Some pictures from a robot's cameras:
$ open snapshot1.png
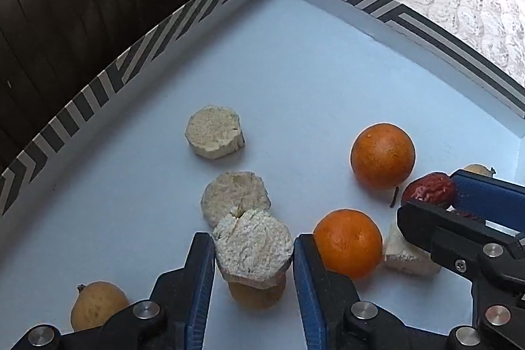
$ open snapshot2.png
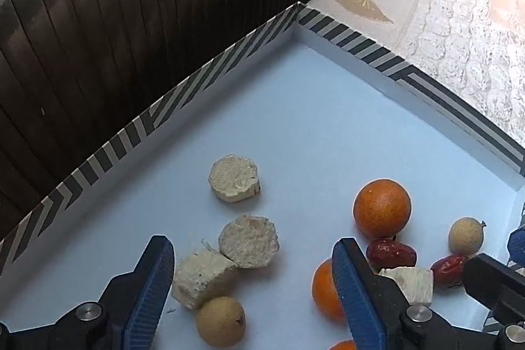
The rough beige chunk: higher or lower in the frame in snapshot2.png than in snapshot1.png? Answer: Lower.
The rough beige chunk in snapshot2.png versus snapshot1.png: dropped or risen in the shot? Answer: Dropped.
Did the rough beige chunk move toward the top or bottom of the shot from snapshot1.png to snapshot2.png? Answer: Bottom.
